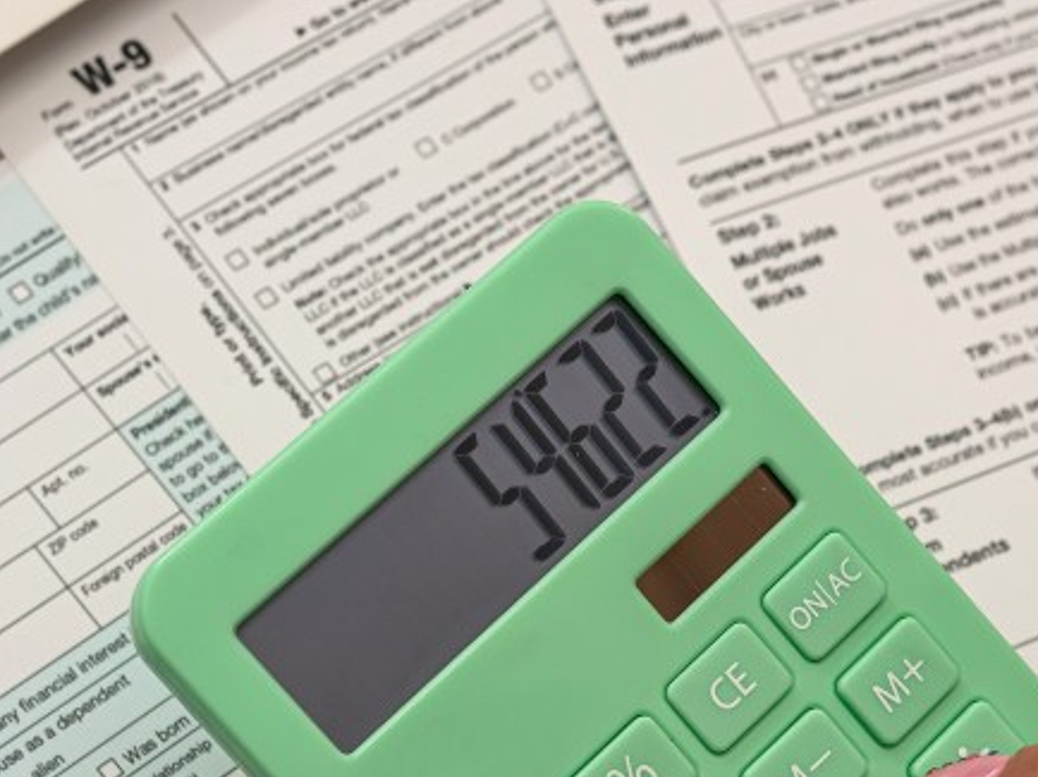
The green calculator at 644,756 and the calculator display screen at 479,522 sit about 4 cm from each other.
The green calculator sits 32 cm from the camera.
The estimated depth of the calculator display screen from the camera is 32 cm.
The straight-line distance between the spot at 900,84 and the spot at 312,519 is 14 cm.
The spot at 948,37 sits 40 cm from the camera.
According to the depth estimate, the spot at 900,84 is 40 cm from the camera.
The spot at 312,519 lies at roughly 31 cm from the camera.
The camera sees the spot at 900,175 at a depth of 39 cm.
